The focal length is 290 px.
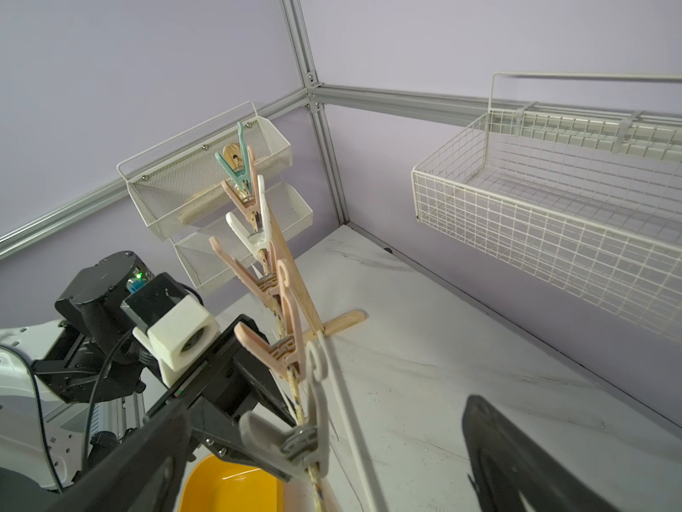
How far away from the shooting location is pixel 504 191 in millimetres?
460

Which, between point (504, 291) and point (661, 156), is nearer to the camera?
point (661, 156)

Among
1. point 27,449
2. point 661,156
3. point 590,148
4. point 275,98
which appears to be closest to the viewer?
point 661,156

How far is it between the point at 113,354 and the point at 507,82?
1.754 feet

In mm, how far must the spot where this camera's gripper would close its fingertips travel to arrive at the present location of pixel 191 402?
167

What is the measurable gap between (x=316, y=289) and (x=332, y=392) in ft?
0.893

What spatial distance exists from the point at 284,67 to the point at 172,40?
0.246 meters

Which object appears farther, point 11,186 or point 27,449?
point 11,186

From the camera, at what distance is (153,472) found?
7.6 centimetres

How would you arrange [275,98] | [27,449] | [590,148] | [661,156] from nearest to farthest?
1. [661,156]
2. [590,148]
3. [27,449]
4. [275,98]

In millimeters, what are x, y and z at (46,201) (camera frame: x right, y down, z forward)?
(-579, -99, 521)

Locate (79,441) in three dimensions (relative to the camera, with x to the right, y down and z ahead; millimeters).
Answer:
(-437, 289, 455)

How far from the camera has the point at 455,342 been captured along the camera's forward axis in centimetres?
60.8

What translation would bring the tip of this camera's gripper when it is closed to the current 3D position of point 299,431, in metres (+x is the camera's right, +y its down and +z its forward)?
(-0.012, 0.019, 0.024)

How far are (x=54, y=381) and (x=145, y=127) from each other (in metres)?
0.486

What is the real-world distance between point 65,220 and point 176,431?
0.684 metres

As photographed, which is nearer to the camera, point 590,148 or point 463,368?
point 590,148

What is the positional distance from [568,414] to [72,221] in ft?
3.134

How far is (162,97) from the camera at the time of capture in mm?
565

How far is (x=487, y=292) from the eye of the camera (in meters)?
0.639

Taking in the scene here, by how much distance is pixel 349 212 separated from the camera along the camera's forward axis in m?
0.961

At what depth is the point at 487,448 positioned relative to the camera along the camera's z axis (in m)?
0.086

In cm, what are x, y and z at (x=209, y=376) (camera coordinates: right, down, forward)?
(-10.4, 8.7, 21.9)

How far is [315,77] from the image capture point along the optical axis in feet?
2.351

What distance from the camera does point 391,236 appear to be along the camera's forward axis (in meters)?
0.830

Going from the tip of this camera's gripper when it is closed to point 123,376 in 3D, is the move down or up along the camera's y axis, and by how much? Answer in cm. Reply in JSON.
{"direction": "down", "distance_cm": 6.4}

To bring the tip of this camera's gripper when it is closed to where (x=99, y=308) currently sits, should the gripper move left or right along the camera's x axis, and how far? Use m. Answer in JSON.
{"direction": "left", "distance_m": 0.193}
